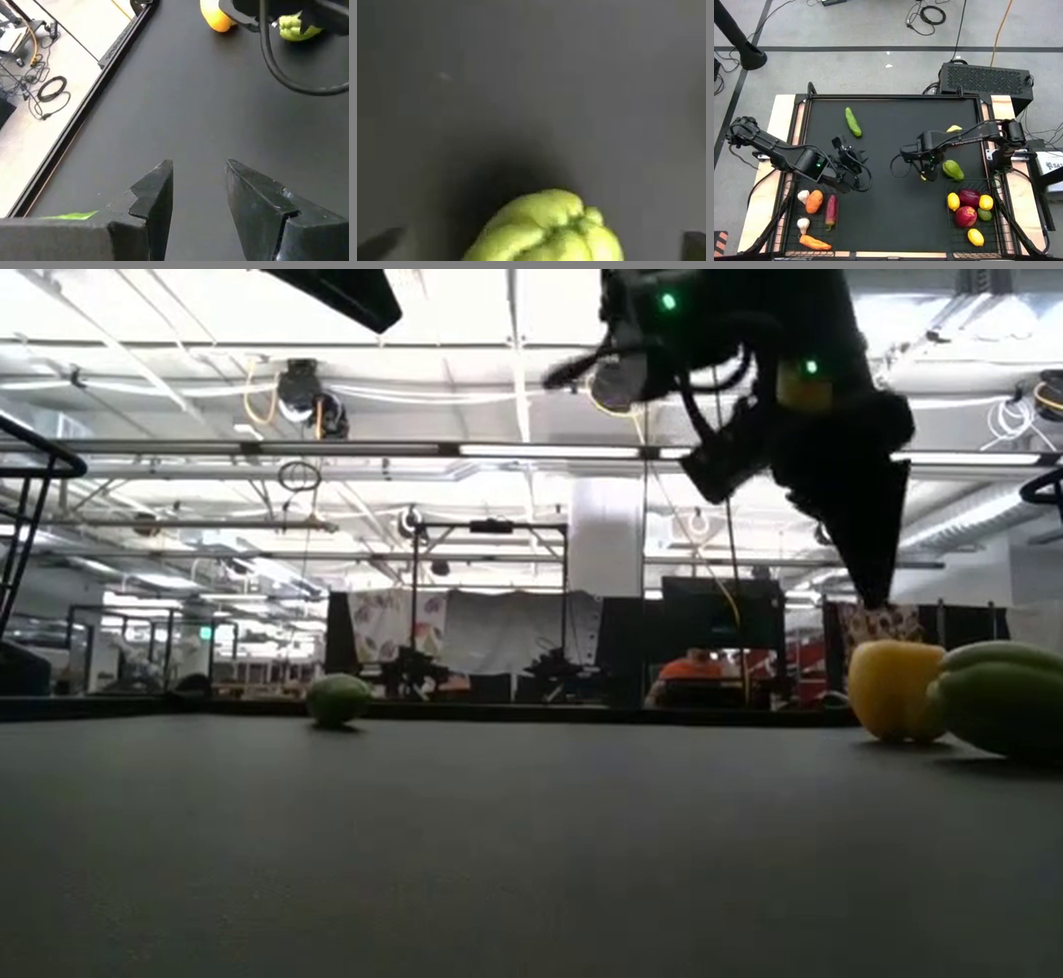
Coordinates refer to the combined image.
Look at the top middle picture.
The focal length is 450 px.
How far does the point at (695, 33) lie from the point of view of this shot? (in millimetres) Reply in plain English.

Measured from the camera, the point at (695, 33) is 195 mm away.

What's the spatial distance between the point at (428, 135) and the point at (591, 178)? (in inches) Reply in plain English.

Taking depth into account, the point at (428, 135) and the point at (591, 178) are 3.2 in apart.

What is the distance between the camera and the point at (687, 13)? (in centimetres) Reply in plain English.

The point at (687, 13) appears at a camera distance of 19.0 cm.

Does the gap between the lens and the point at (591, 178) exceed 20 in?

No.

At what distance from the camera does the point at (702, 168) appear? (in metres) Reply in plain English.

Measured from the camera, the point at (702, 168) is 0.230 m away.

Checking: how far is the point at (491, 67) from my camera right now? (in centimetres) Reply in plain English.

The camera sees the point at (491, 67) at a depth of 18.0 cm.

